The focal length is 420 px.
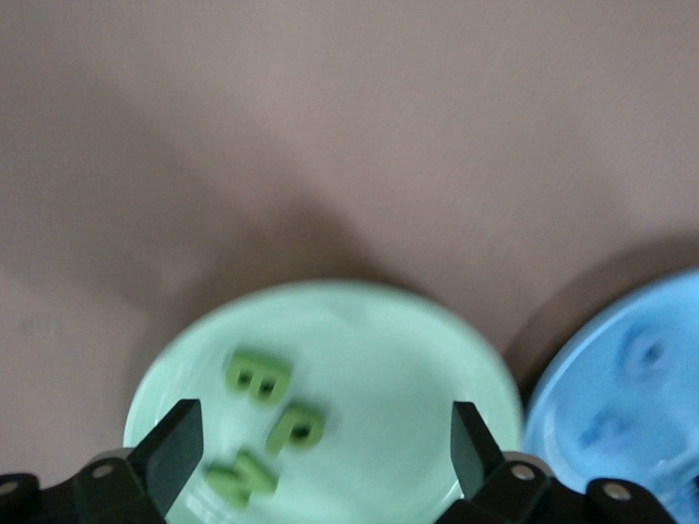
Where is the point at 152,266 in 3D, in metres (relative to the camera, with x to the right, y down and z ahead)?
(-0.094, 0.000, 0.198)

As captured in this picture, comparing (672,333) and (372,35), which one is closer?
(372,35)

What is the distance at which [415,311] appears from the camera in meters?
0.19

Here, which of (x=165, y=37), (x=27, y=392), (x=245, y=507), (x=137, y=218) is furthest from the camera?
(x=245, y=507)

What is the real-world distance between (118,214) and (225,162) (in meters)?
0.06

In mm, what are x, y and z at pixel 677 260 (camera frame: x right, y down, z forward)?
(167, -3, 216)

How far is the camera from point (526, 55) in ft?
0.59

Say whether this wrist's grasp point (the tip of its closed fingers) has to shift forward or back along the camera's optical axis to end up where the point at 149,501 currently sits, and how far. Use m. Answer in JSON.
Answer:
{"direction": "back", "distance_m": 0.077}

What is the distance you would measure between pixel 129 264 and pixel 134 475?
117 mm

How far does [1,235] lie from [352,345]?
16.8 cm

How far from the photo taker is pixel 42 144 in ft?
0.58

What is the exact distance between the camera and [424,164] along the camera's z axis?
0.19 metres

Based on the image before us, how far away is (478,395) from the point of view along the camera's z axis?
21.4cm

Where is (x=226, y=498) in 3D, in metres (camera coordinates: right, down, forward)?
(-0.071, 0.130, 0.236)

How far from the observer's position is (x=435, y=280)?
0.21 m

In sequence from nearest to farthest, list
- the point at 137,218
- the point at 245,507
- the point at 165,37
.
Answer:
the point at 165,37 < the point at 137,218 < the point at 245,507

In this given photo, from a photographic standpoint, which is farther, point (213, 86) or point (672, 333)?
point (672, 333)

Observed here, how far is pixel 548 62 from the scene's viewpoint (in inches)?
7.13

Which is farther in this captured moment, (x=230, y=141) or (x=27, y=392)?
(x=27, y=392)

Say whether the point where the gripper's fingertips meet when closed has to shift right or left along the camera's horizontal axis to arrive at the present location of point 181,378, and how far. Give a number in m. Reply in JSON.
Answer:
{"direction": "left", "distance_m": 0.071}

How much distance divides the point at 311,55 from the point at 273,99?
0.079 feet

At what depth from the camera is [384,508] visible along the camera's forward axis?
24.8 cm

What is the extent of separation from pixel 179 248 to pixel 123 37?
88 millimetres

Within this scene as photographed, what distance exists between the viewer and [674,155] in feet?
0.65

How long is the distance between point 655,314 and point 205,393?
9.22 inches

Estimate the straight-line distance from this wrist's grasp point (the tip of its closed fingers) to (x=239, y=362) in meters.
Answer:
0.06

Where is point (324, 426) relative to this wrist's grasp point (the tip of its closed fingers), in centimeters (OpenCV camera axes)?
(-0.5, 2.4, 6.5)
